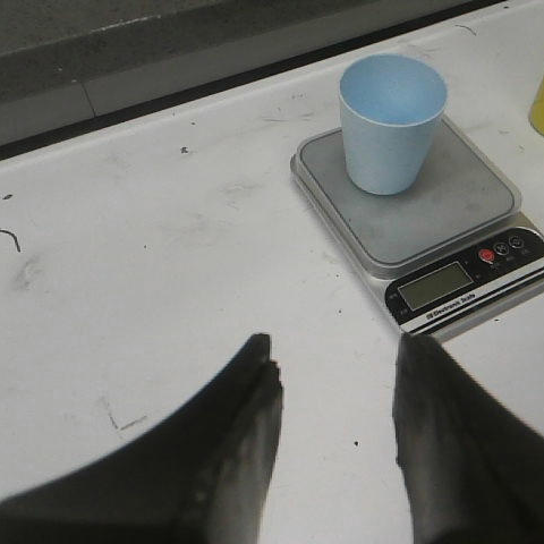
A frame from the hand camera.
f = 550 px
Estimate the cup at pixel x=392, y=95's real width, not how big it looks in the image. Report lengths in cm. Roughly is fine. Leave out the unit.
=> 7
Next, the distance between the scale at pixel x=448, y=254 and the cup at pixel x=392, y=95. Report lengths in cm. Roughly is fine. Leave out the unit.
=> 13
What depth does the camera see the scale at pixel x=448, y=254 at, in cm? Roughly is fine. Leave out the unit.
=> 42
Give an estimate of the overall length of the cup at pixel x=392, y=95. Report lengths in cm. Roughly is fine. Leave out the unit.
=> 10
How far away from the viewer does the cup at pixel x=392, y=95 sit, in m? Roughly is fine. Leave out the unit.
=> 0.42
